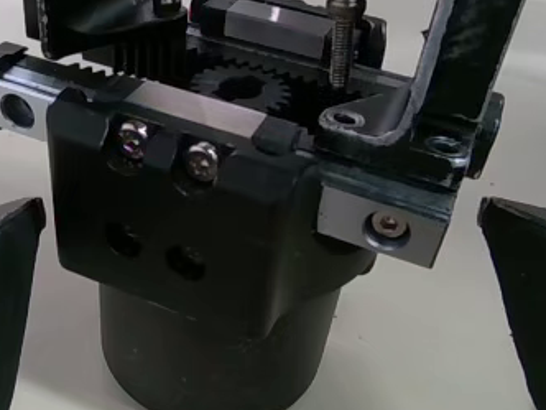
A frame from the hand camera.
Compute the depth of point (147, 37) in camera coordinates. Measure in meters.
around 0.108 meters
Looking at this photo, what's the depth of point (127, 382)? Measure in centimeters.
around 12.4 centimeters
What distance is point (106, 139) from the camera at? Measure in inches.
around 3.2 inches
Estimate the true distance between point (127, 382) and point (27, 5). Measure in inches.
around 2.8 inches
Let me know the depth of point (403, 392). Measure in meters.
around 0.136 meters
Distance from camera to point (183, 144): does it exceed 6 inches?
no
